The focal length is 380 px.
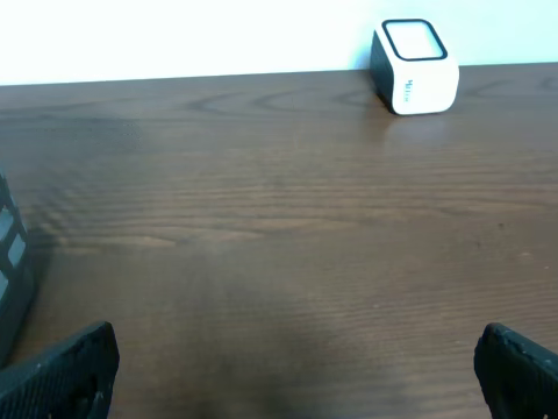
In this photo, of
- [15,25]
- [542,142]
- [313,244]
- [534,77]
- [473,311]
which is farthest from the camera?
[534,77]

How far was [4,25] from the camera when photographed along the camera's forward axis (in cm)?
48.8

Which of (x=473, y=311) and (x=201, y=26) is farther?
(x=201, y=26)

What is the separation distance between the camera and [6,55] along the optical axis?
1.672 ft

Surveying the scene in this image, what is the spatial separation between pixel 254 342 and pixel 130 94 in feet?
1.326

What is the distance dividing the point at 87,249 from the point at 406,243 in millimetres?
259

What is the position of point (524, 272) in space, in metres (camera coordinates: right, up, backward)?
(0.193, -0.050, -0.287)

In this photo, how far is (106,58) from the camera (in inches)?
20.83

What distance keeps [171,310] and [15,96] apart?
16.74 inches

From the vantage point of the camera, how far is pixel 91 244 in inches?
12.20

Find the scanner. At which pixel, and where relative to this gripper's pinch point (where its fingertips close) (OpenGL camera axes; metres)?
[419, 68], offset (0.163, 0.201, -0.345)

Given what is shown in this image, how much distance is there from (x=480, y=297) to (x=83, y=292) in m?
0.289

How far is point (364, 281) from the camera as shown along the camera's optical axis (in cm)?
28.2

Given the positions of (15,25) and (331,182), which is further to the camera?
(15,25)

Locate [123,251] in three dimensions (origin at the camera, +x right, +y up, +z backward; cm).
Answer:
(-12.3, -3.4, -30.5)

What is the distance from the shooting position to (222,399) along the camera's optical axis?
218mm

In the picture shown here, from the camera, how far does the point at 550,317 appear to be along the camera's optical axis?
257 millimetres

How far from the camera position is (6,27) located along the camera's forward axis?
1.607 ft
